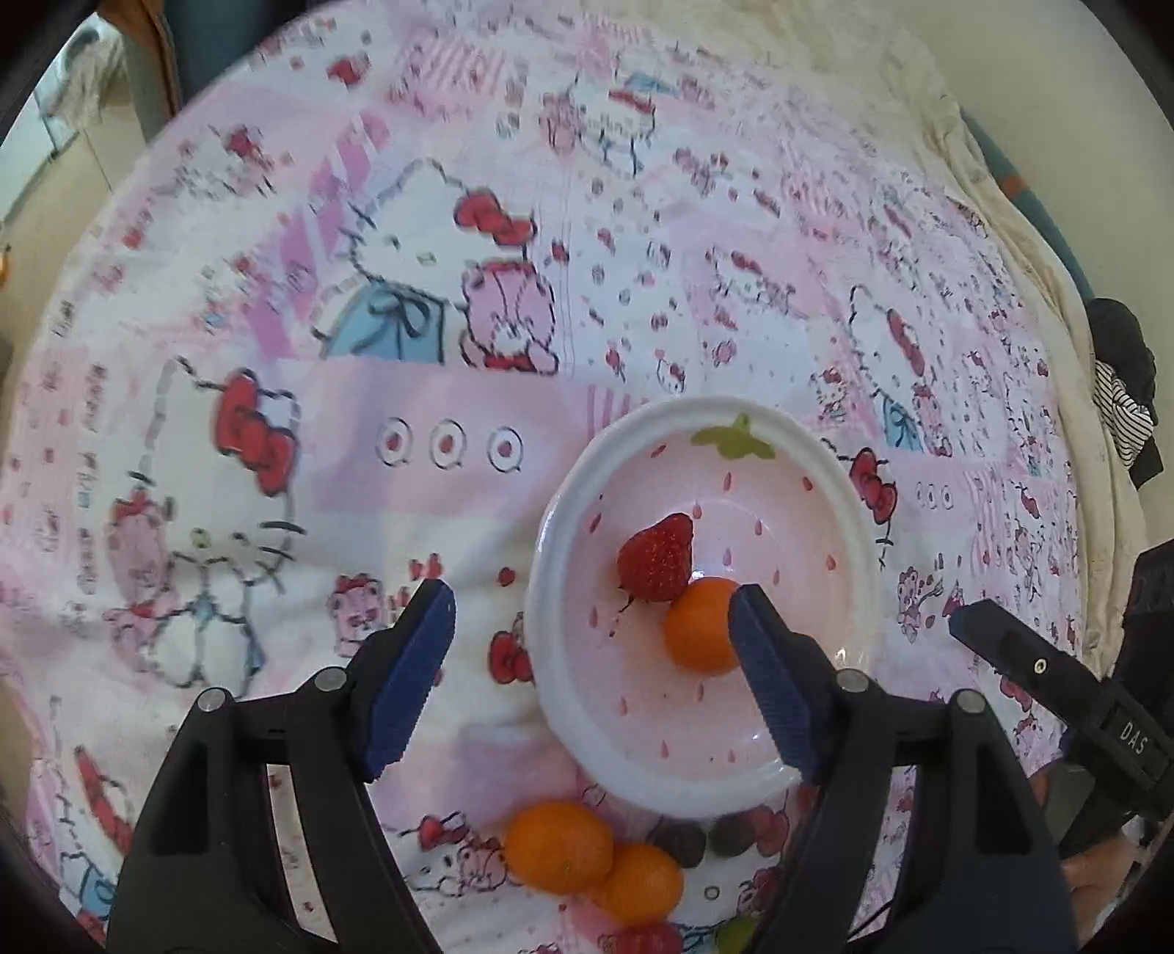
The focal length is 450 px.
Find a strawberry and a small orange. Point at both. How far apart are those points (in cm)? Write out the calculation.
Strawberry: pixel (654, 564), depth ≈ 17.5 cm
Small orange: pixel (556, 846), depth ≈ 12.5 cm
Offset across the image ≈ 11.0 cm
Depth offset = 17.5 - 12.5 = 5.0 cm
Straight-line distance = √(offset across the image² + depth offset²) = √(11.0² + 5.0²) = 12.1 cm
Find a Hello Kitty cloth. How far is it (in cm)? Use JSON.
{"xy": [328, 356], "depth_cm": 15.4}
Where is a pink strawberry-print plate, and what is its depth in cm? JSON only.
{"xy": [674, 740], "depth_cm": 17.9}
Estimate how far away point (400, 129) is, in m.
0.192
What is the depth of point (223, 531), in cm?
13.0
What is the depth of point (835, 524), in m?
0.229
